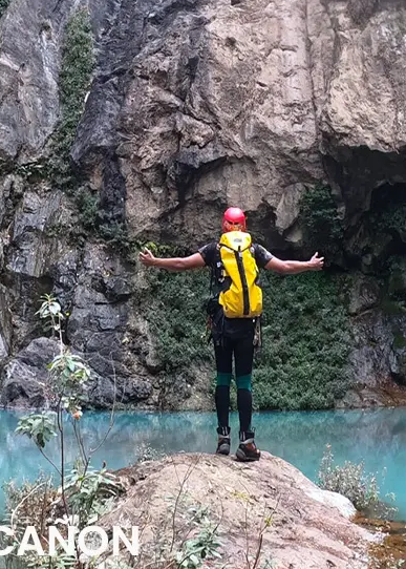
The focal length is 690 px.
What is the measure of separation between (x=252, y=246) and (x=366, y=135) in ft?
31.8

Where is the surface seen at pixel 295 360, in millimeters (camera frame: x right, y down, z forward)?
(1888, 1554, 14068)

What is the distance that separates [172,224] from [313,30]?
5171 mm

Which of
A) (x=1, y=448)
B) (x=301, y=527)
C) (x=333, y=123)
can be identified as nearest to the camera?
(x=301, y=527)

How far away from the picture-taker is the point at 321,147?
46.1 feet

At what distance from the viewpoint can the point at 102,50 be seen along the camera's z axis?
16.4 metres

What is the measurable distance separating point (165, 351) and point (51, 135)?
5.62m

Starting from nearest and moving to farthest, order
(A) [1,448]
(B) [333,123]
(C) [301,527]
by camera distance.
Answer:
1. (C) [301,527]
2. (A) [1,448]
3. (B) [333,123]

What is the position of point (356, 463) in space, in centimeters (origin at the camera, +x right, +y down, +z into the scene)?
(150, 175, 673)

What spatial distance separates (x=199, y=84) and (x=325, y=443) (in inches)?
352

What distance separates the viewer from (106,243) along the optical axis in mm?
14592

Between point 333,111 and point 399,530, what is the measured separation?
10.3m

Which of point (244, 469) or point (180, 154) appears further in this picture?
point (180, 154)

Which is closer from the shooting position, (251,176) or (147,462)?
(147,462)

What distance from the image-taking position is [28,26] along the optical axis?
53.5 feet

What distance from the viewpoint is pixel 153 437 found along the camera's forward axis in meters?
8.76

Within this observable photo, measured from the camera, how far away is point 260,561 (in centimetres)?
329

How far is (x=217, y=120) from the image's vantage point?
14.4 m

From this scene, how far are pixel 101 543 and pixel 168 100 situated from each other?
44.4 ft

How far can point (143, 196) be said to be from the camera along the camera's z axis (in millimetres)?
14823

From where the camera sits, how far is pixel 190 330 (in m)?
14.2

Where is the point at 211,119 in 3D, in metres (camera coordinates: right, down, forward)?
(0.18, -3.46, 14.42)

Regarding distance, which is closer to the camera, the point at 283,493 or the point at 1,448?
the point at 283,493
